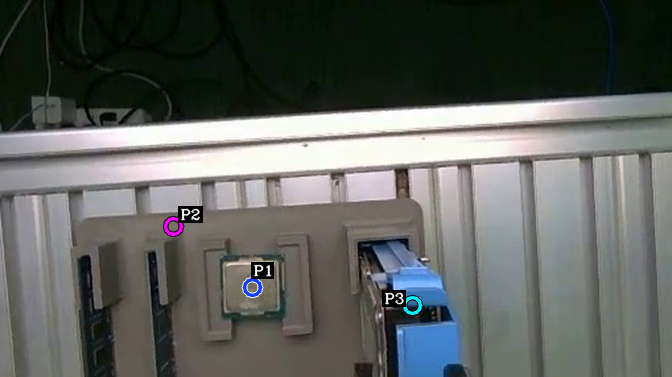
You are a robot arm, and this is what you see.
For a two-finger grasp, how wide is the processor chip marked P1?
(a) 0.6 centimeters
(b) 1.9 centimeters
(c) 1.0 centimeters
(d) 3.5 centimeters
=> d
